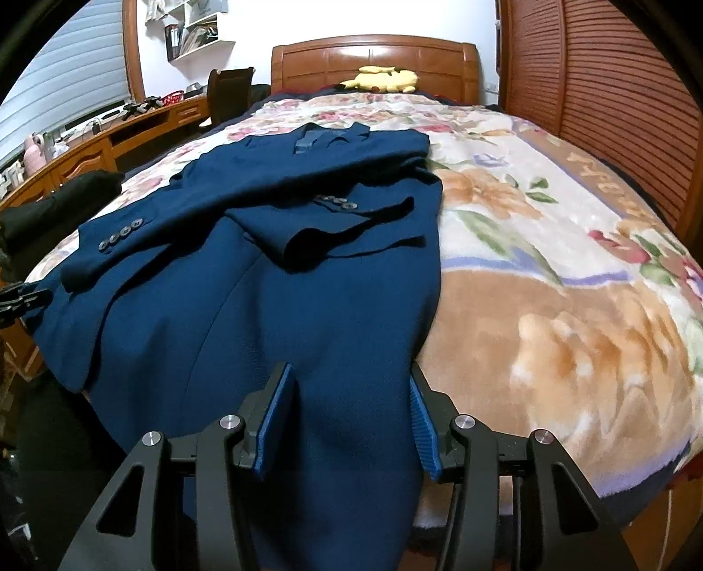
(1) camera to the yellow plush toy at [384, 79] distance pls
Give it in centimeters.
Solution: 136.1cm
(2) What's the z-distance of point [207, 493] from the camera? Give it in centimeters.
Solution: 4.7cm
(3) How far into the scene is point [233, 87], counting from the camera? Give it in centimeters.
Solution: 121.3cm
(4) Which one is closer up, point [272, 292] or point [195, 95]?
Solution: Point [272, 292]
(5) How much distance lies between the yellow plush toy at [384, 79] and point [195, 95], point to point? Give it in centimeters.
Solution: 157.4cm
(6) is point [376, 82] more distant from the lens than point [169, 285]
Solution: Yep
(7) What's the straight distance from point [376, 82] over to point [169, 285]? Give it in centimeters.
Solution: 174.2cm
